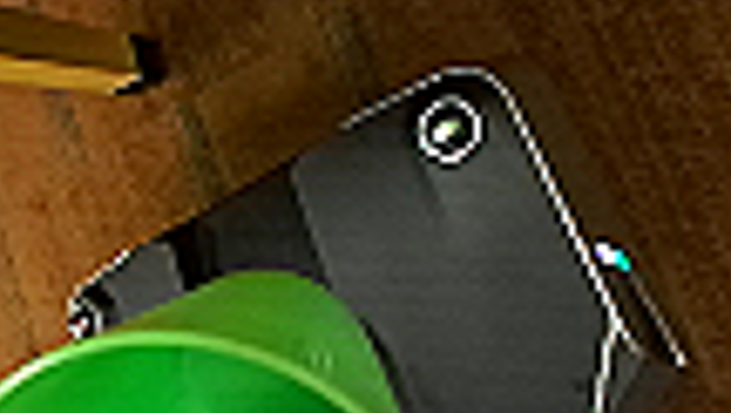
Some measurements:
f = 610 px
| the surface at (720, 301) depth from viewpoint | 71.5 centimetres. |
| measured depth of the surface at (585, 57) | 74.5 centimetres. |
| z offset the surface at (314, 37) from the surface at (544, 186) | 39.9 centimetres. |
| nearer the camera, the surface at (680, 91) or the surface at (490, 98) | The surface at (490, 98). |
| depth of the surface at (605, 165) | 74.9 centimetres. |
